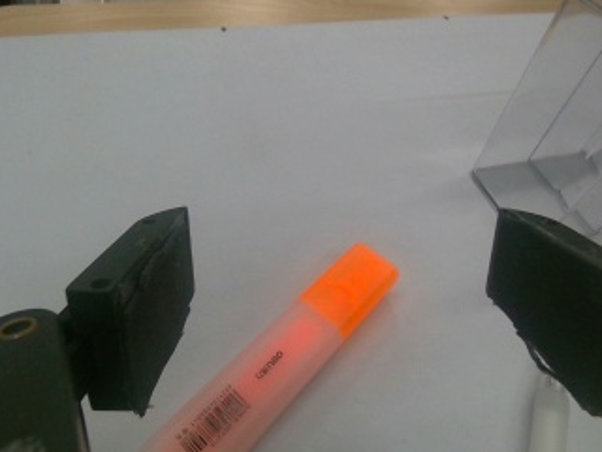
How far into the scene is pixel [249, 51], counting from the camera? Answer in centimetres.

30.8cm

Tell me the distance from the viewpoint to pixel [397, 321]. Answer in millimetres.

177mm

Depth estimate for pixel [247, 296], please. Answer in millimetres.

179mm

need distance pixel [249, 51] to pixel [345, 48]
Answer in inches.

3.0in

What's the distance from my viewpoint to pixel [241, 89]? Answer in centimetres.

27.6cm

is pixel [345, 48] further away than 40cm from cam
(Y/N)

N

